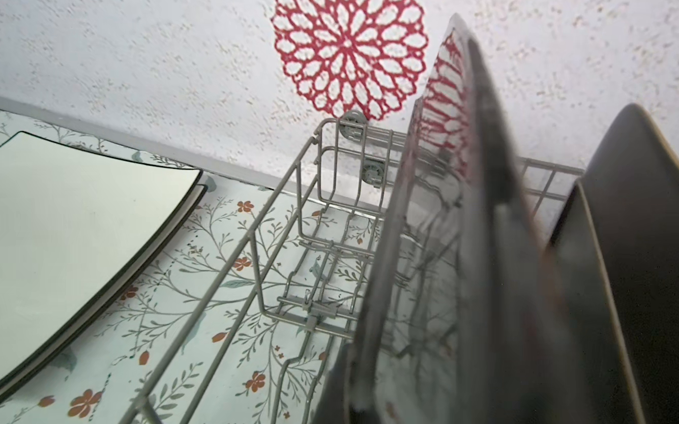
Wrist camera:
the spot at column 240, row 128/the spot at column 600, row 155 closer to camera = the spot at column 600, row 155
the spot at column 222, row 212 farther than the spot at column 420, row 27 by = 90 millimetres
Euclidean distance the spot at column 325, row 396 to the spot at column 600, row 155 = 178 millimetres
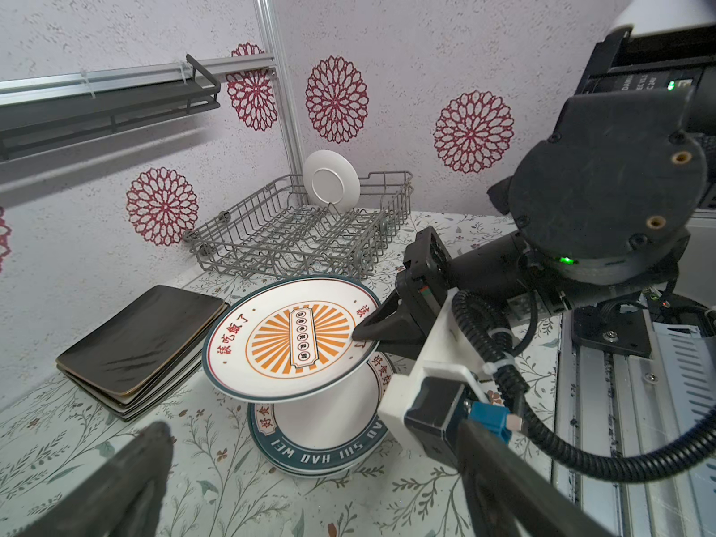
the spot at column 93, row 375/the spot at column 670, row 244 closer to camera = the spot at column 670, row 244
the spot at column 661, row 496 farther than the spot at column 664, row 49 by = 93 millimetres
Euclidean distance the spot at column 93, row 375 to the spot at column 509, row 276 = 531 millimetres
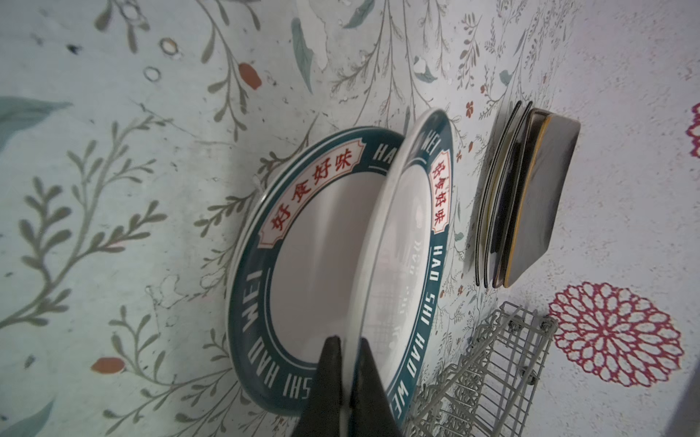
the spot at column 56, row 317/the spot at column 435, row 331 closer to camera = the spot at column 56, row 317
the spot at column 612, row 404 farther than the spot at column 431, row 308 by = 234 millimetres
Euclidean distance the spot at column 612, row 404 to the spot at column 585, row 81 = 565 millimetres
